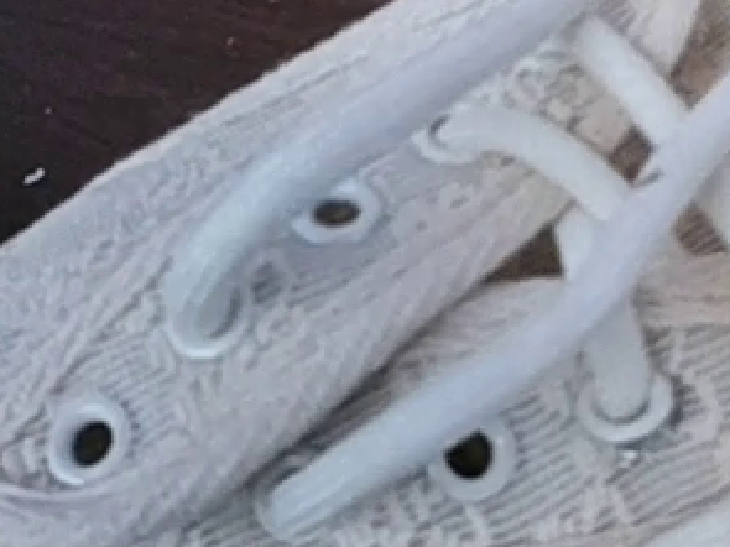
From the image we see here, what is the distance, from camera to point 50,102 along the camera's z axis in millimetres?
174

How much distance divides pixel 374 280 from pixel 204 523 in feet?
0.09

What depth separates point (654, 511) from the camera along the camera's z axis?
72mm

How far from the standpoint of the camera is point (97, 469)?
71 millimetres

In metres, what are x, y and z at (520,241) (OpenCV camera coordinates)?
(0.014, -0.003, 0.077)

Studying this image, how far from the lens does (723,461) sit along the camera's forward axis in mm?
72

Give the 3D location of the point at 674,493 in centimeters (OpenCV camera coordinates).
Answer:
(2.9, 2.0, 7.2)

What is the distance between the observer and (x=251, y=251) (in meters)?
0.07

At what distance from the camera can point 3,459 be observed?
71 millimetres

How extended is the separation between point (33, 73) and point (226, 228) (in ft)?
0.42

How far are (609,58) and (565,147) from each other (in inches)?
0.43

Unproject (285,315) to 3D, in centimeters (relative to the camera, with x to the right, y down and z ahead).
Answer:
(-0.7, 0.4, 7.5)

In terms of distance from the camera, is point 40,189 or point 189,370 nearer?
point 189,370

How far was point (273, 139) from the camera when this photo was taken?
0.09 m

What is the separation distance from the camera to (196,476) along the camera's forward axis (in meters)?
0.07

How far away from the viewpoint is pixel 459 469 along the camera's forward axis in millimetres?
75

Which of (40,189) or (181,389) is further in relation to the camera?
(40,189)
